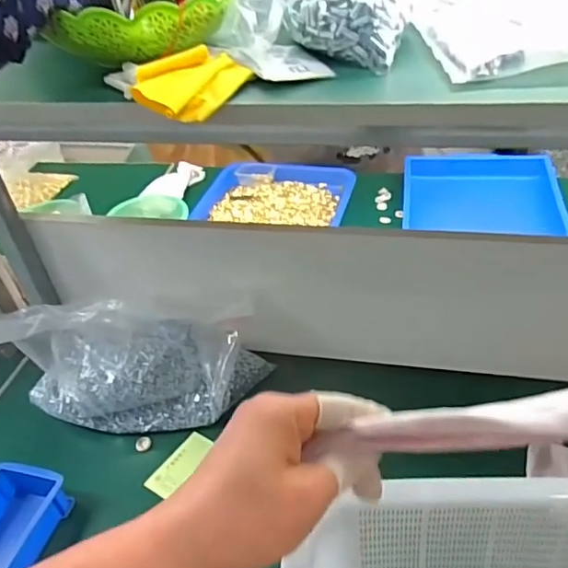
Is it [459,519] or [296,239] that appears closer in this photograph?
[459,519]

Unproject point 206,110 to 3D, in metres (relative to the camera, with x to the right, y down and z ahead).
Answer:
(-0.058, -0.130, 0.425)

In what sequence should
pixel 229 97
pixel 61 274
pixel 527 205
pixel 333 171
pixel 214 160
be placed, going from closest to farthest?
pixel 229 97 → pixel 61 274 → pixel 527 205 → pixel 333 171 → pixel 214 160

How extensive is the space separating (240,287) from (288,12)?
383 mm

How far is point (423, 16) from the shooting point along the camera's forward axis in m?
0.518

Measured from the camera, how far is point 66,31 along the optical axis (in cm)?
46.4

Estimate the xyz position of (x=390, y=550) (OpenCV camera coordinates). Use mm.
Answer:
(102, 255, 499)

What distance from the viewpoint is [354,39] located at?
0.456 m

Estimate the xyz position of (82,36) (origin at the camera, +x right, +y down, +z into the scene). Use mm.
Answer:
(-163, -200, 465)

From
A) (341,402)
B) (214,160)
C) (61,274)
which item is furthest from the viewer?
(214,160)

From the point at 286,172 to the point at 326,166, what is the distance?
98mm

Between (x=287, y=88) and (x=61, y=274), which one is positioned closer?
(x=287, y=88)

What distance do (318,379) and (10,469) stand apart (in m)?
0.441

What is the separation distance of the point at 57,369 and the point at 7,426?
119 mm

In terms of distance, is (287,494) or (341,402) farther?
(341,402)

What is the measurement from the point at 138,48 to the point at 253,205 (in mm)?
646

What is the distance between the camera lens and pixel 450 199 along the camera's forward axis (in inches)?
41.62

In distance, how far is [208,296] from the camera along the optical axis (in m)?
0.766

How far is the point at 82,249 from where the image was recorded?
78.0 cm

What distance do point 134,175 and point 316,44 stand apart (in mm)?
1114

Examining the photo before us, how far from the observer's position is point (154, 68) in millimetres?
443

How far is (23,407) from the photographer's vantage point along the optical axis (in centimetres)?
81.2

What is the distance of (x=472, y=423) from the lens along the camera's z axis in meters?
0.260
